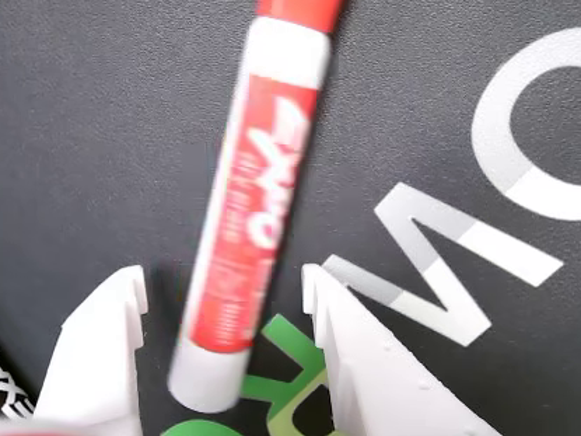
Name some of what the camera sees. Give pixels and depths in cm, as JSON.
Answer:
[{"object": "red marker", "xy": [265, 132], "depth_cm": 9.3}]

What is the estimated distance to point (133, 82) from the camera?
107 mm

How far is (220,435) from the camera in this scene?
143mm

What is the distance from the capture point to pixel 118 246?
0.126 meters

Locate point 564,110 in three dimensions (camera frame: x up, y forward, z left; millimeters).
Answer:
(27, 90, -69)

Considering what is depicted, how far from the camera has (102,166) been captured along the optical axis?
0.117 metres

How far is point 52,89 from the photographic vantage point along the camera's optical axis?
0.110 metres

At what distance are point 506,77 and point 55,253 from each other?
160 millimetres

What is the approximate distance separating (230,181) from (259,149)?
0.52 inches

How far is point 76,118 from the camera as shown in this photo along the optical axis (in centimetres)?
11.2

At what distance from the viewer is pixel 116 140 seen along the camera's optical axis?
0.372 feet

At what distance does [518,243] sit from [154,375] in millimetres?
136

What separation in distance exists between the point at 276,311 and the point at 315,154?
0.056 m

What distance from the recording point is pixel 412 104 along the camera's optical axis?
96mm

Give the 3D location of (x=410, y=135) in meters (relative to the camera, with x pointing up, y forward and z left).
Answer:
(0.023, 0.098, -0.034)
